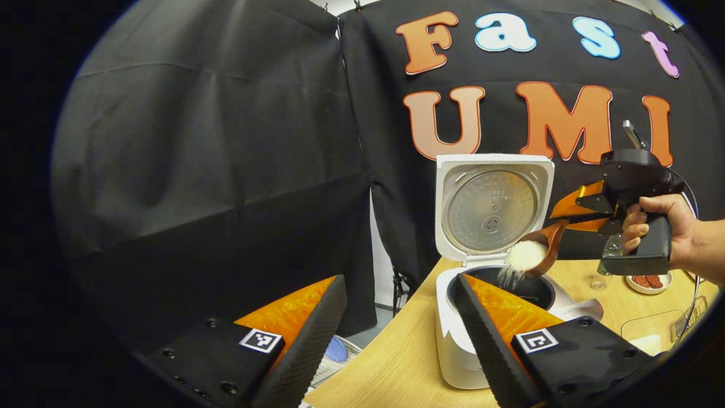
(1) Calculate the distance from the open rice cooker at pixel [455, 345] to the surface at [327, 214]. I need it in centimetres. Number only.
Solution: 69.2
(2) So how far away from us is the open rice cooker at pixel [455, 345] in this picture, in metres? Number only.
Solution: 0.222
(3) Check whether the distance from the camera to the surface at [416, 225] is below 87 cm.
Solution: no
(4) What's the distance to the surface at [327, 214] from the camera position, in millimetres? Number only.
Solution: 854
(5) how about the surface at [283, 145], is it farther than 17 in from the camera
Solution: yes
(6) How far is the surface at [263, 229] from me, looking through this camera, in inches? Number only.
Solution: 24.5
